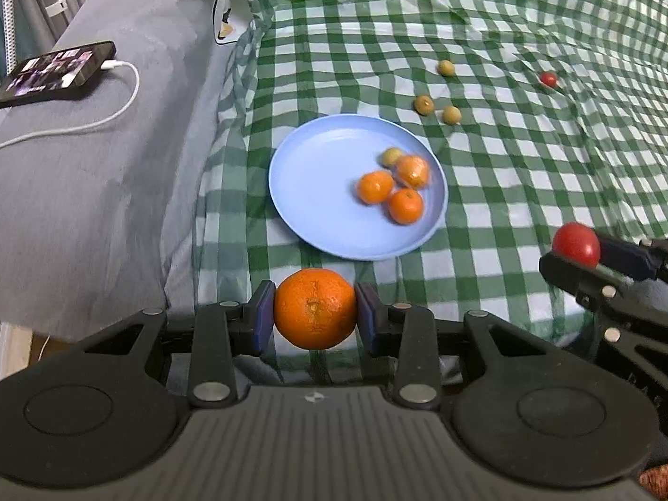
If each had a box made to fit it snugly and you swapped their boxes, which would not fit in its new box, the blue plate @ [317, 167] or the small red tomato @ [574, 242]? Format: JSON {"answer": "the blue plate"}
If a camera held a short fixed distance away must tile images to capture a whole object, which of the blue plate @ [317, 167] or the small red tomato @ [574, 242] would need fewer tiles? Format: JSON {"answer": "the small red tomato"}
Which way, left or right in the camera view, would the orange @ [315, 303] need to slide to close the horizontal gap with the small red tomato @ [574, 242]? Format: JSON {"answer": "right"}
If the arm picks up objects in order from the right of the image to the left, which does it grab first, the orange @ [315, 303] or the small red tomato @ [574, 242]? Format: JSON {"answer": "the small red tomato"}
